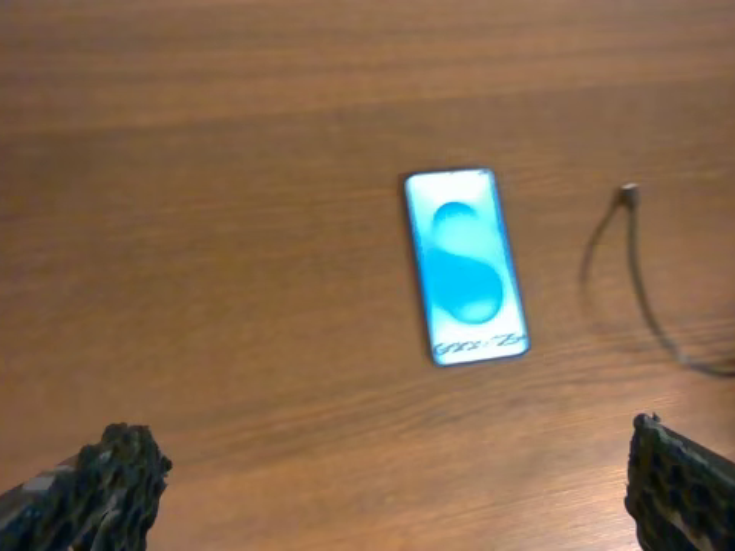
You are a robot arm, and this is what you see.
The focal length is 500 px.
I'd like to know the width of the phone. approx. 77 millimeters
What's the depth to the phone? approx. 390 millimeters
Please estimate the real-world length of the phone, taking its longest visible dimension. approx. 157 millimeters
